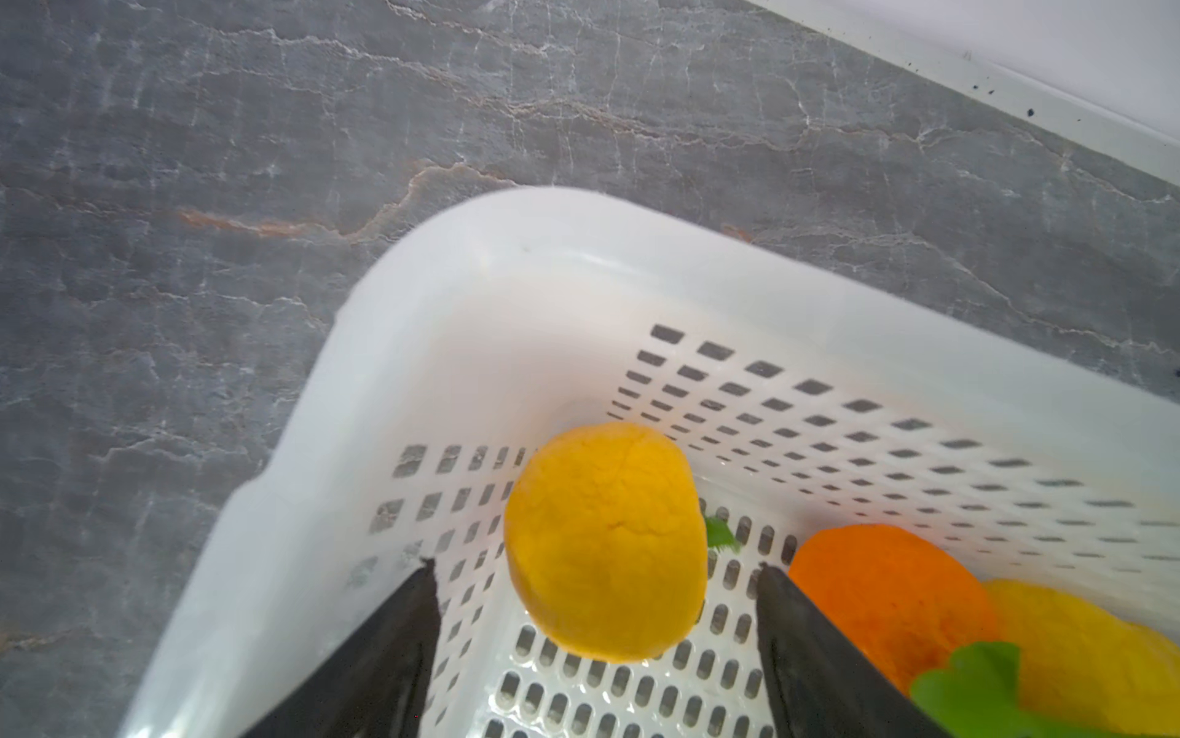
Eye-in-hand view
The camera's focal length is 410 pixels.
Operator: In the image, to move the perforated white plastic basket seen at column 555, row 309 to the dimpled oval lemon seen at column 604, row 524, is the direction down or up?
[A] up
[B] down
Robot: [B]
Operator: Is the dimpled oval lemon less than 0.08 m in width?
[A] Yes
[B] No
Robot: [A]
